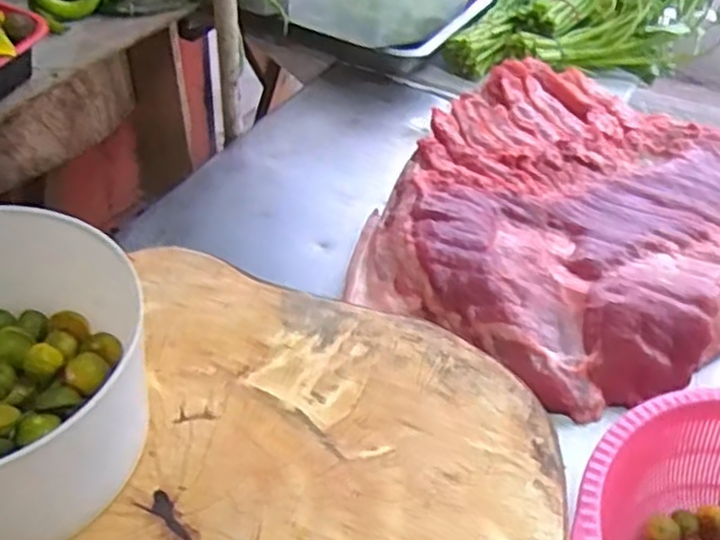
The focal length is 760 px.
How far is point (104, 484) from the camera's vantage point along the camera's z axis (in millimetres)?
384

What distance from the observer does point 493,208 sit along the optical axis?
0.666 m

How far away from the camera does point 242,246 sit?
681 mm

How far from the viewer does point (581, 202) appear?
2.231 ft

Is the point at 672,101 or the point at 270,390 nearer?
the point at 270,390

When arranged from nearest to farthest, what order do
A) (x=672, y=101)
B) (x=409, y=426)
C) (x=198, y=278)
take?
1. (x=409, y=426)
2. (x=198, y=278)
3. (x=672, y=101)

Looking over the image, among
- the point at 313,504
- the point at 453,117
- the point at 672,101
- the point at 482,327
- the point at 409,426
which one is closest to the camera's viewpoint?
the point at 313,504

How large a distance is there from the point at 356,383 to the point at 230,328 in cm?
9.1

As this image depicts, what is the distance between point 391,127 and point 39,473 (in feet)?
1.892

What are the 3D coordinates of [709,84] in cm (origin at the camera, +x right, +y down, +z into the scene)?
(123.5, -65.7, 261.5)

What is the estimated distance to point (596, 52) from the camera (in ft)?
2.976

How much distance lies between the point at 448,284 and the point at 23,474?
1.182 ft

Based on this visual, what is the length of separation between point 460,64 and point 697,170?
339 mm

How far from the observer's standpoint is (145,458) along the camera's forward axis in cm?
42.5

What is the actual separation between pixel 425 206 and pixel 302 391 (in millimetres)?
248

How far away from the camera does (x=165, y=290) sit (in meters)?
0.513

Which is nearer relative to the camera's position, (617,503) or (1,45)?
(617,503)

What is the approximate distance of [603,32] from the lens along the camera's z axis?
941 mm

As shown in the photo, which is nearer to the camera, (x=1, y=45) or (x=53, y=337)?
(x=53, y=337)

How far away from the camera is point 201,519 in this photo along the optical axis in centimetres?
40.5

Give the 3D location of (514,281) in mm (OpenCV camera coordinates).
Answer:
(127, 9, 614)

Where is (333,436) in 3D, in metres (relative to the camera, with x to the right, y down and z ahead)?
(-0.015, 0.097, 0.445)

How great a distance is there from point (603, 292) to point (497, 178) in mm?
155
